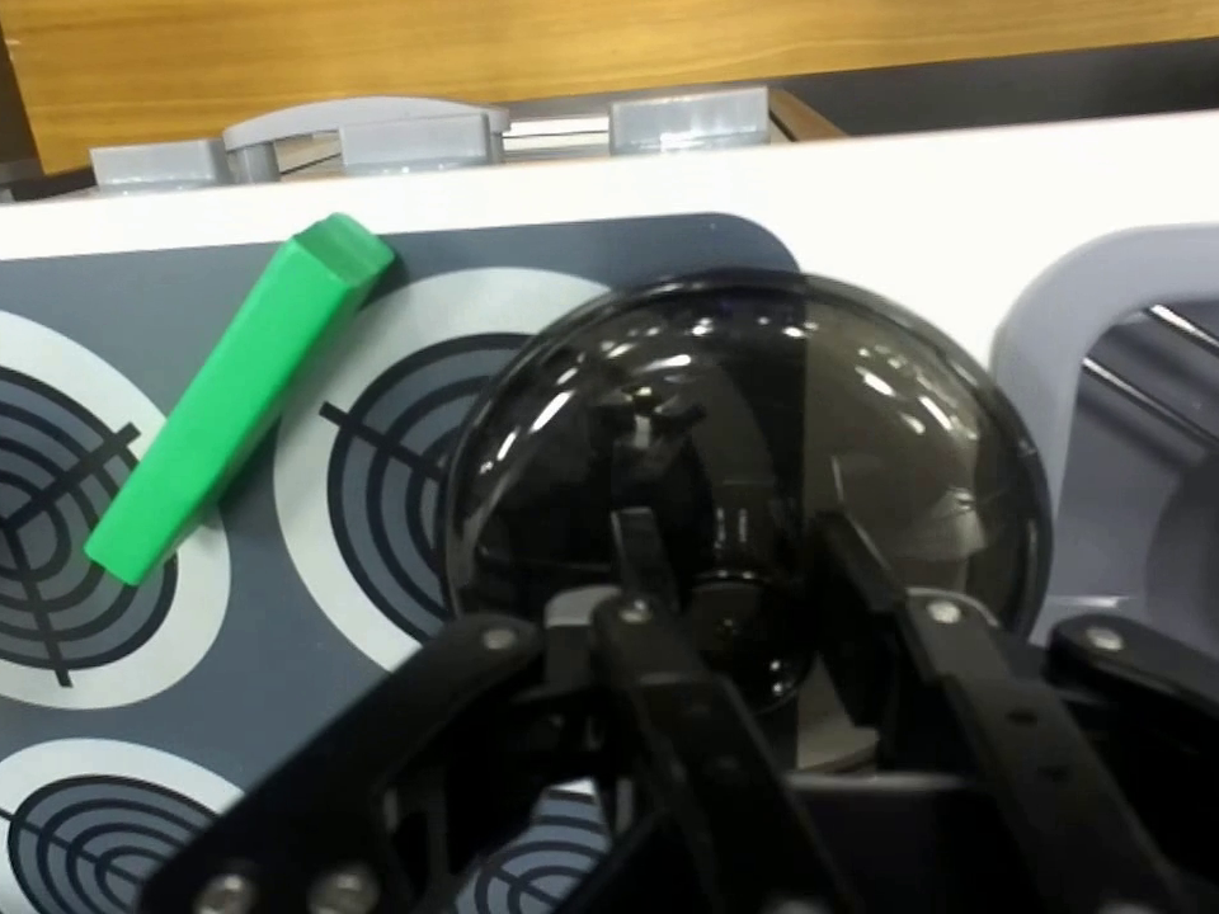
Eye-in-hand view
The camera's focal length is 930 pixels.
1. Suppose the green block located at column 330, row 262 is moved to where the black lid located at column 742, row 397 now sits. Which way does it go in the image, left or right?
right
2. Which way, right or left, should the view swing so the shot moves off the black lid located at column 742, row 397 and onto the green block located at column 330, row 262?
left
